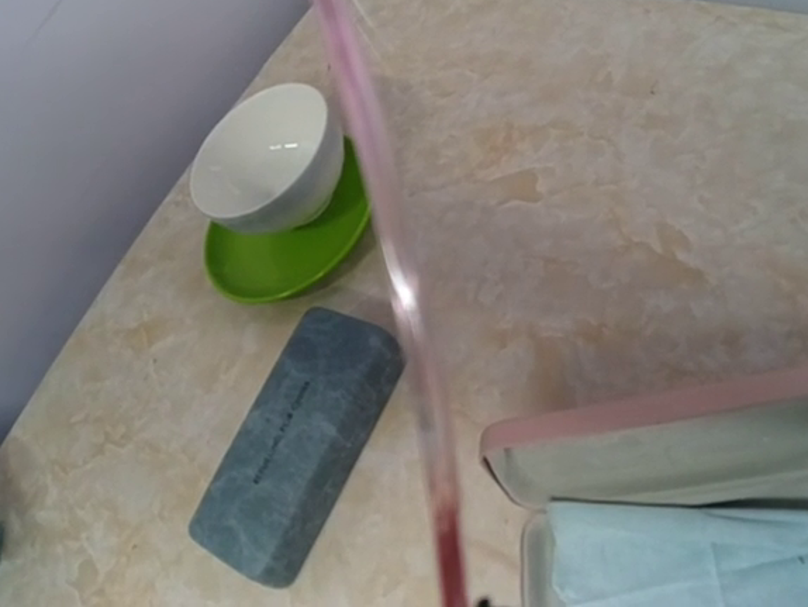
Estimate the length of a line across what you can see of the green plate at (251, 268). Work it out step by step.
Real span: about 13.2 cm
Edges: (213, 284), (364, 191)
Apparent span = sqrt((364 - 213)^2 + (284 - 191)^2) = 177 px
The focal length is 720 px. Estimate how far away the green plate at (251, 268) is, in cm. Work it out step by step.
Depth = focal length * real span / apparent span = 720 * 13.2 / 177 = 53.7 cm
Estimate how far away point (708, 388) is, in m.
0.274
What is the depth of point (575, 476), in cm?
31.4
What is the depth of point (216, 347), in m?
0.510
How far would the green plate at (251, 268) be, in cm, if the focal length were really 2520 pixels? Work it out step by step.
Depth = focal length * real span / apparent span = 2520 * 13.2 / 177 = 187.9 cm
